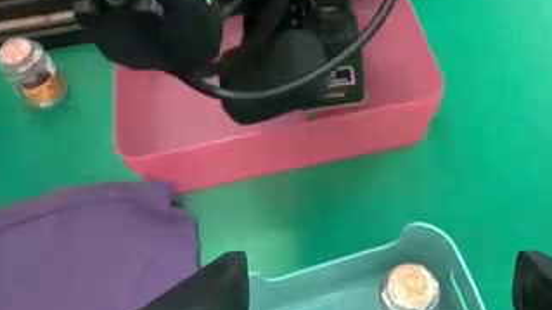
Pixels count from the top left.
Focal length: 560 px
which one is more distant the spot at pixel (507, 179) or the spot at pixel (35, 2)
The spot at pixel (35, 2).
The spot at pixel (542, 113) is how far from the camera in millimetres?
Approximately 476 millimeters.
The spot at pixel (45, 307) is how far from the camera in millimetres?
Approximately 436 millimeters.
Estimate how far from the lens the spot at pixel (215, 255) is. [millimetres]
Approximately 445 millimeters.
how far the spot at pixel (215, 255) from the spot at pixel (507, 179)
[millimetres]
Approximately 245 millimeters.
